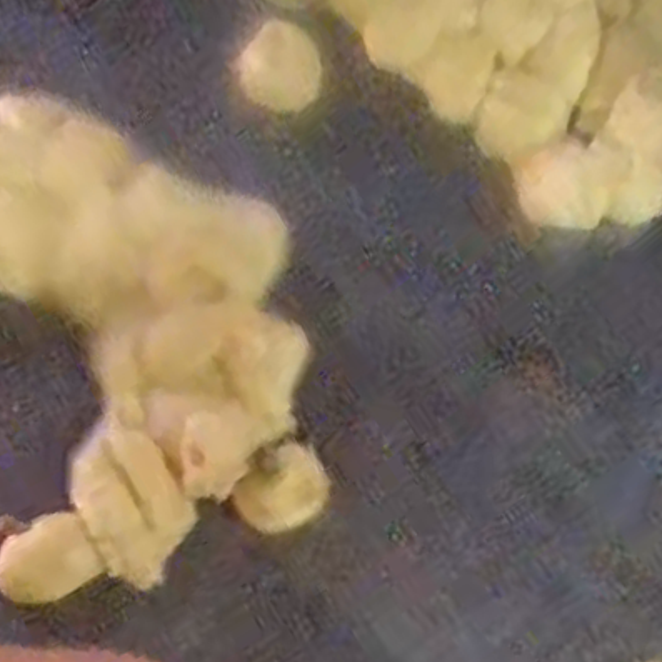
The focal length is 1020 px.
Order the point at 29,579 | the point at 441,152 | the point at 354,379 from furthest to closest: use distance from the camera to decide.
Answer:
the point at 441,152 > the point at 354,379 > the point at 29,579

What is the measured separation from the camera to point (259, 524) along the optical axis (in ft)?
1.468

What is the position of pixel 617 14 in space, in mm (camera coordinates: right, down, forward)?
(142, -157, 545)

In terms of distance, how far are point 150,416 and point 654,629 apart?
9.61 inches

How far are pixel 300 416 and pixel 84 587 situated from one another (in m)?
0.123

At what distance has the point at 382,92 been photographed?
1.741 feet

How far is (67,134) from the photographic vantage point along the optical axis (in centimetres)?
49.2

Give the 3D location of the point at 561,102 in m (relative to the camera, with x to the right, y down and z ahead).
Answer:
(0.114, -0.114, 0.541)

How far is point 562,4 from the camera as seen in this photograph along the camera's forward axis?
1.785ft

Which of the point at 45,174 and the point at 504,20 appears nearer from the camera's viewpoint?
the point at 45,174

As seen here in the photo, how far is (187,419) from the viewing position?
0.440 meters

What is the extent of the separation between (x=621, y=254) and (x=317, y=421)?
182mm

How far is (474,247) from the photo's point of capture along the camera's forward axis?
500mm

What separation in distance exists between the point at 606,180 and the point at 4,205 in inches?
11.55

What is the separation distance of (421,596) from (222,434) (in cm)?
11.6

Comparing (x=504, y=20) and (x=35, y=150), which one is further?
(x=504, y=20)

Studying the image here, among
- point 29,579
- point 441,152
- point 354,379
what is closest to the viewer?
point 29,579

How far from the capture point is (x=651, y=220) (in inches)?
20.84

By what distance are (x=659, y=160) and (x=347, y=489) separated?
226 millimetres

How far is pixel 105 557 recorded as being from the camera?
0.430m

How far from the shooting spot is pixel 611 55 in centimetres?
54.1

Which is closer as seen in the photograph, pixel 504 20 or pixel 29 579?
pixel 29 579

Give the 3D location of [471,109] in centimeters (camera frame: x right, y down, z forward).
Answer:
(6.9, -11.0, 53.4)
